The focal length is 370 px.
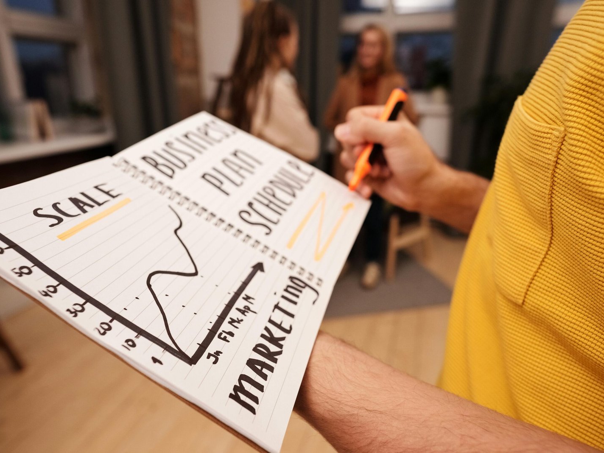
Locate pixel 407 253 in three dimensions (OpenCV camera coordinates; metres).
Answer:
(0.68, 0.17, 2.40)

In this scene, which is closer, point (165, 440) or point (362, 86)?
point (165, 440)

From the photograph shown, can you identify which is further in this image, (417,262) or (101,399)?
(417,262)

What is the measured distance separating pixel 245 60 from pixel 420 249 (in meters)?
1.58

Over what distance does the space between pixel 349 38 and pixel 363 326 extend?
2312 mm

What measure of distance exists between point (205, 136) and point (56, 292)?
10.9 inches

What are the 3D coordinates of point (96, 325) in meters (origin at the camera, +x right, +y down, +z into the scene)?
(-0.13, 0.06, 0.23)

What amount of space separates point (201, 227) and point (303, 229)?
114mm

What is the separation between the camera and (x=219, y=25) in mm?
2604

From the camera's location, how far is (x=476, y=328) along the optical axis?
15.7 inches

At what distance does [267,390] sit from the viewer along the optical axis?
25cm

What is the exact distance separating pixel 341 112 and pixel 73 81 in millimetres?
1569

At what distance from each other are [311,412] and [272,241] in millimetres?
161

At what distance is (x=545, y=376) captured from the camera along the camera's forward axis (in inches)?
12.0

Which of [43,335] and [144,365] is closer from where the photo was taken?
[144,365]

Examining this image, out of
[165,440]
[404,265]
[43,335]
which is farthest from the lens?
[404,265]

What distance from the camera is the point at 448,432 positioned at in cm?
24

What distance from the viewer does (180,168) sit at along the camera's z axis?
394mm

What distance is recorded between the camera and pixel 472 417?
24 cm

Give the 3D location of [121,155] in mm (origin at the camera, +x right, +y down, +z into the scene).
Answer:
(-184, -72, 372)

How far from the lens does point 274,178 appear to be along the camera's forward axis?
46cm

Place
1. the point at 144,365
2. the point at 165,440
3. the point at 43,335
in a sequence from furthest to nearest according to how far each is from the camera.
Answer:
1. the point at 43,335
2. the point at 165,440
3. the point at 144,365

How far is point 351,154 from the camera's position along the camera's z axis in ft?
1.85
